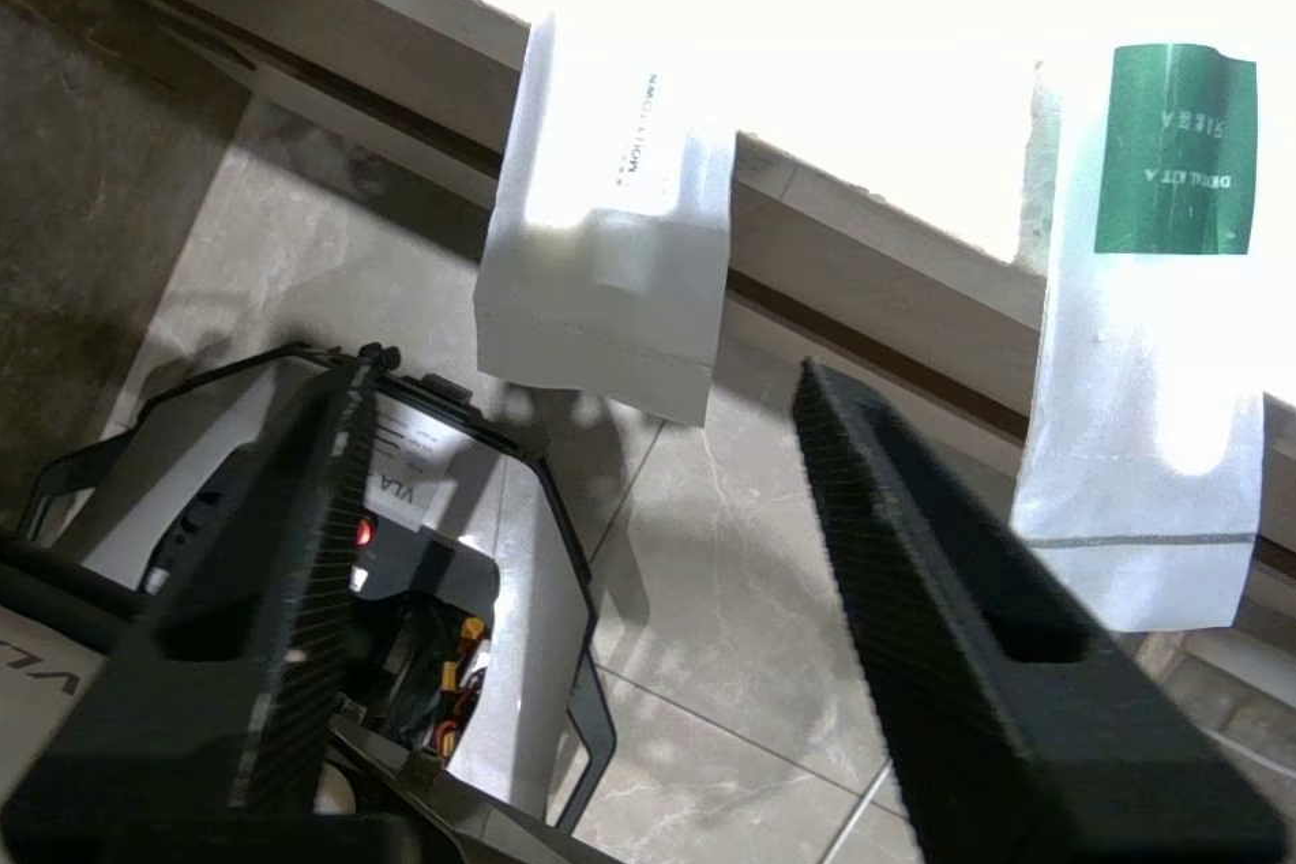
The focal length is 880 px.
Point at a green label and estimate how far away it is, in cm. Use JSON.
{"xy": [1183, 96], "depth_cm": 12.3}
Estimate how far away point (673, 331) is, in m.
0.134
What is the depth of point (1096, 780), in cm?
6.2
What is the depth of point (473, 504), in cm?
78.7
